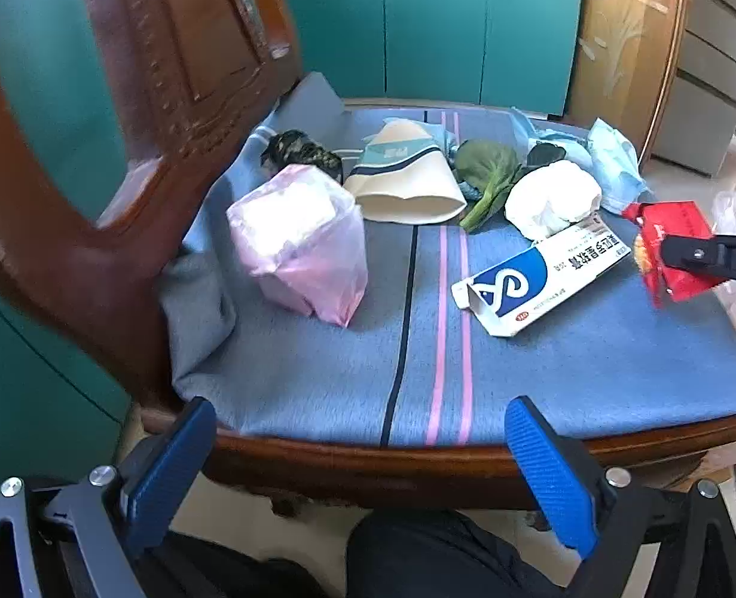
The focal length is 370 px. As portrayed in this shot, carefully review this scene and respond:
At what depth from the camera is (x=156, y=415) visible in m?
0.174

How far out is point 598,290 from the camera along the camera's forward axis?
0.702 ft

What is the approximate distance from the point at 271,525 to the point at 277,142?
1.690 ft

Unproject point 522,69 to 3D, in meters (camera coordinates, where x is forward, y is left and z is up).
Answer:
(1.279, -0.686, 1.003)

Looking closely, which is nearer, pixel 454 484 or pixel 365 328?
pixel 454 484

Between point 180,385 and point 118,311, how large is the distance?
0.048m

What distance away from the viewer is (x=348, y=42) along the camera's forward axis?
4.125ft

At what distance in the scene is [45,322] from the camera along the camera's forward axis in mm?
100

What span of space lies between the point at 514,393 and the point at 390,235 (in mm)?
141

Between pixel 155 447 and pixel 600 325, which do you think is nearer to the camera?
pixel 155 447

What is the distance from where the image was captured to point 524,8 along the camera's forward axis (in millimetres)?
1053

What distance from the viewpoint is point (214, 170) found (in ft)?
0.684

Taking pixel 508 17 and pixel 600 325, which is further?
pixel 508 17

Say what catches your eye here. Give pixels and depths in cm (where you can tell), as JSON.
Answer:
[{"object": "carved wooden chair", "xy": [3, 178]}, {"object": "blue-grey striped cloth", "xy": [494, 369], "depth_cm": 18.0}]

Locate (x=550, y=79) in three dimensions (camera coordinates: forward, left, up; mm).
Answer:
(1288, -832, 988)

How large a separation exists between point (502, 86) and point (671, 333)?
5.156ft

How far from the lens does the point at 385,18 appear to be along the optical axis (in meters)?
1.168

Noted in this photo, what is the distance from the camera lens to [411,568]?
0.288m
